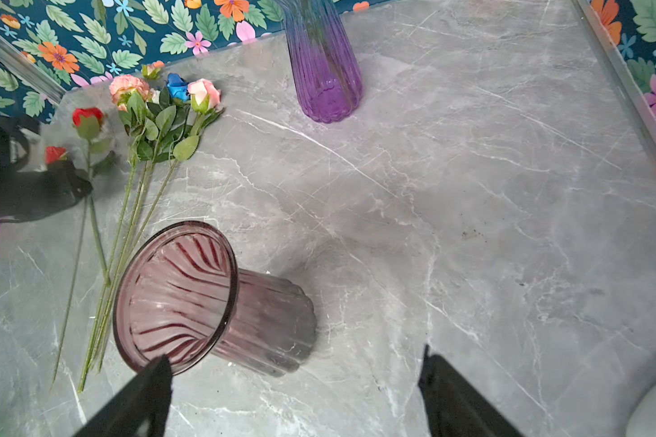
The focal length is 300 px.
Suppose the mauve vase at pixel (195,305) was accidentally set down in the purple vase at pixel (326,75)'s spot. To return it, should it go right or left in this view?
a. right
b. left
b

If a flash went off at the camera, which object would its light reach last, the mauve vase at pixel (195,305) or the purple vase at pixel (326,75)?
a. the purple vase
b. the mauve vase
a

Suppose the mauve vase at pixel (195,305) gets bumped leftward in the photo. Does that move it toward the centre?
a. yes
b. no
b

